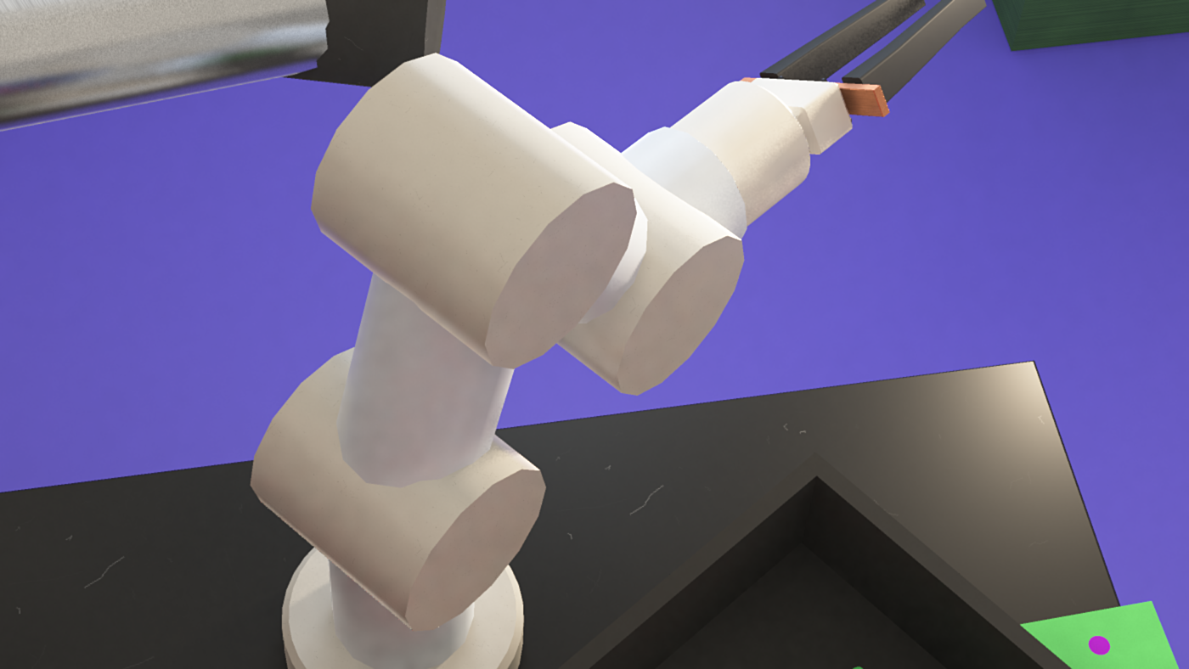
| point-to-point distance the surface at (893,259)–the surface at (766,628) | 1.01 metres |
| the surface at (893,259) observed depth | 2.32 metres |
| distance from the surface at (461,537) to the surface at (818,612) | 0.28 metres |
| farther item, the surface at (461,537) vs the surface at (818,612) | the surface at (818,612) |
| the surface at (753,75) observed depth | 2.45 metres |
